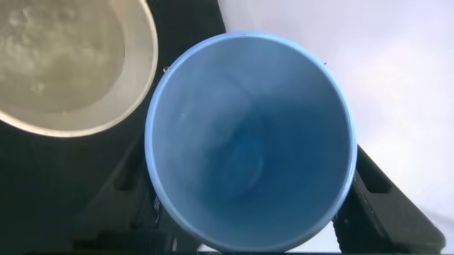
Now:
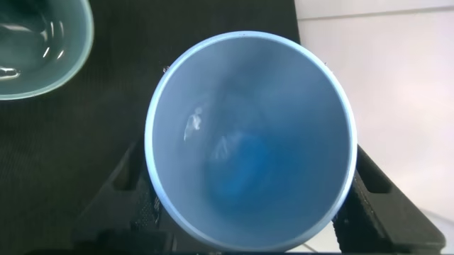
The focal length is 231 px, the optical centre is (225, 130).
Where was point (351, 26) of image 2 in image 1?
out of view
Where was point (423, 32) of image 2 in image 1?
out of view
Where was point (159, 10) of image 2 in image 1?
out of view
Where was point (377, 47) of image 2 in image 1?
out of view
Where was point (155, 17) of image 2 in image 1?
out of view
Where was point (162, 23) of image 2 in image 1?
out of view
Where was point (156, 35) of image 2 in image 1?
out of view
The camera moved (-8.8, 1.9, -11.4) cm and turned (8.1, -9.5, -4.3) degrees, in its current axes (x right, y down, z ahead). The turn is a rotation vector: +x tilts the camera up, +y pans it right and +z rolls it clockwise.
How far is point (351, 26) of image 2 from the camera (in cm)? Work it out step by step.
Match in image 1: out of view, so can't triangulate
Depth by eye ≈ 37.5 cm
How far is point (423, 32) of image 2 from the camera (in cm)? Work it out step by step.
Match in image 1: out of view, so can't triangulate
Depth by eye ≈ 33.0 cm
